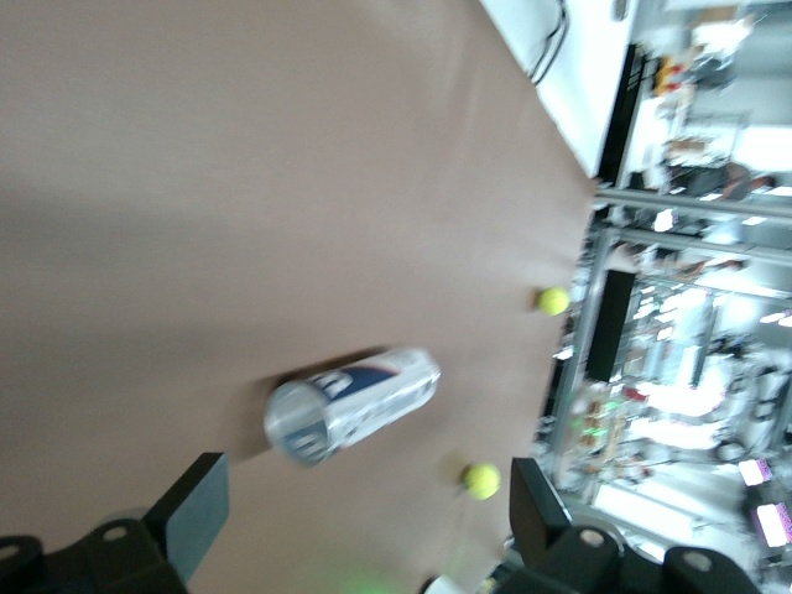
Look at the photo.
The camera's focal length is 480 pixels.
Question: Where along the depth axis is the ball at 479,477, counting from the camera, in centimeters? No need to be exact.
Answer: Maybe 97 centimeters.

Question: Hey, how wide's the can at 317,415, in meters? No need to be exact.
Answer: roughly 0.07 meters

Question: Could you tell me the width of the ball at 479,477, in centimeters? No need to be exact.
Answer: Around 8 centimeters across.

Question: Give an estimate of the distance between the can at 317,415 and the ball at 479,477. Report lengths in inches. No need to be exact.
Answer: Looks like 26 inches.

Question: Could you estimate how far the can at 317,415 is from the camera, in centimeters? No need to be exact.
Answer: 42 centimeters, roughly.

